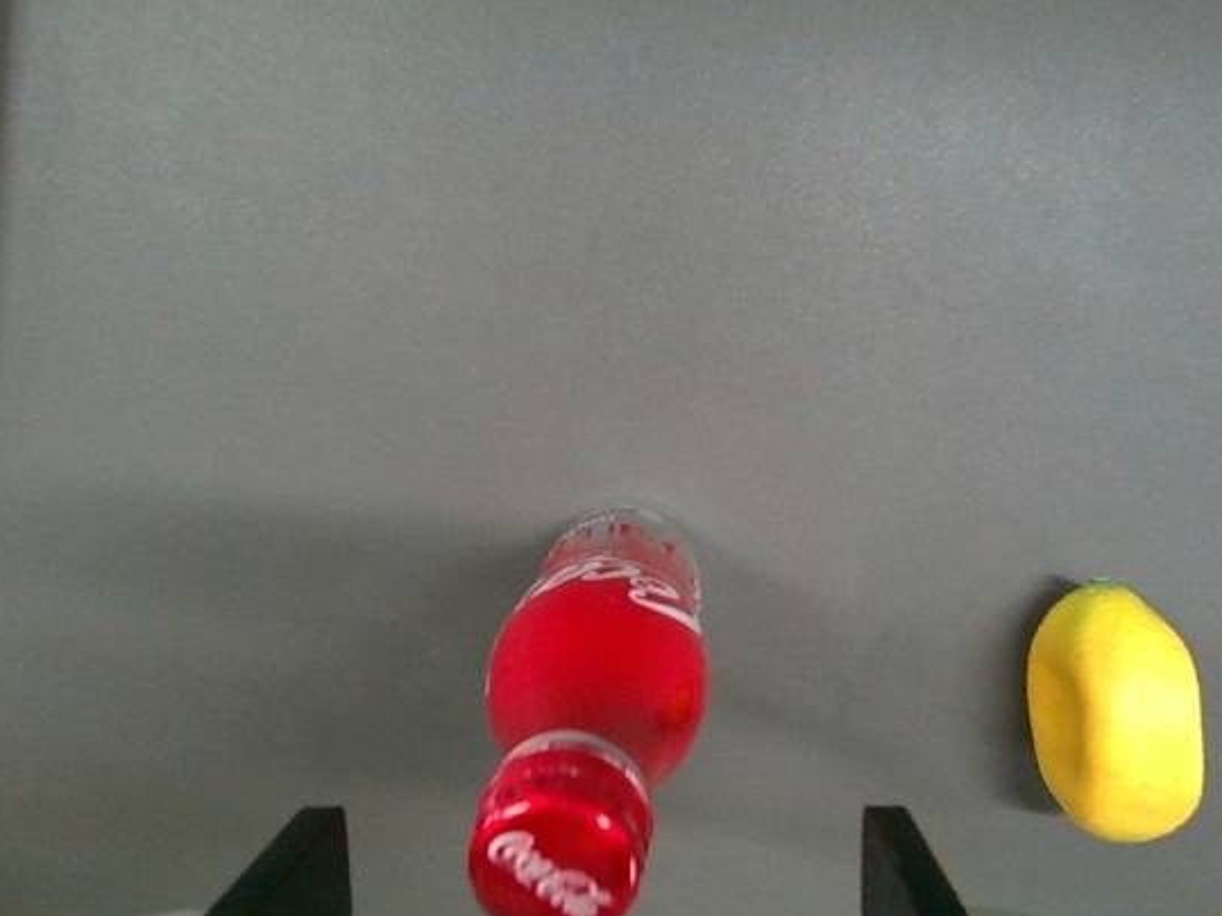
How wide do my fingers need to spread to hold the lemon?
5.3 cm
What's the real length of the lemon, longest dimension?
8.2 cm
